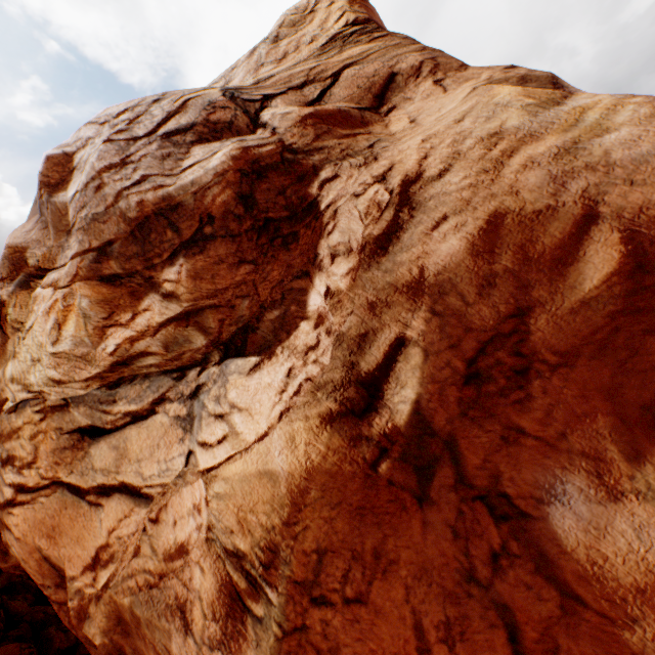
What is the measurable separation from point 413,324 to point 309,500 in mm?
3463

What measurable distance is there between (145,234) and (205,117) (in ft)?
13.8

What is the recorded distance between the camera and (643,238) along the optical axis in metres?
4.80

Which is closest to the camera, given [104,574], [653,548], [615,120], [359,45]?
[653,548]

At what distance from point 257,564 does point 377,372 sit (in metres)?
3.72

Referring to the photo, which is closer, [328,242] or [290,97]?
[328,242]

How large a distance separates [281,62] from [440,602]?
719 inches

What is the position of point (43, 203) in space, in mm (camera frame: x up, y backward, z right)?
(4360, -11484, -9959)

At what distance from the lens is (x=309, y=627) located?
16.1ft

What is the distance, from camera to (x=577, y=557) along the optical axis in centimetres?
492

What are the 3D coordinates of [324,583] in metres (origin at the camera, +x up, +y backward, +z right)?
(-3.91, -5.00, -0.04)

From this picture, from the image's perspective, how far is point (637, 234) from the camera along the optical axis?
4832 millimetres

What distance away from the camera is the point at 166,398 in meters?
7.68

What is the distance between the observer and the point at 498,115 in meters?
6.77

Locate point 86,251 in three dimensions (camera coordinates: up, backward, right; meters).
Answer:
(2.23, -9.56, -7.04)

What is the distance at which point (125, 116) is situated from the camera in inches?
428

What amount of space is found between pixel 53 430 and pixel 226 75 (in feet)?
53.5

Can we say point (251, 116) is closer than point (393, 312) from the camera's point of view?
No

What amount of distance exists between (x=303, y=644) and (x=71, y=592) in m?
5.86

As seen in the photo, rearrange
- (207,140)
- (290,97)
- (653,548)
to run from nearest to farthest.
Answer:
(653,548) < (207,140) < (290,97)

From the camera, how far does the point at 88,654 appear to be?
2327 centimetres

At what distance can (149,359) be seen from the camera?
832 cm

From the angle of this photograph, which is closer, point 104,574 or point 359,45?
point 104,574
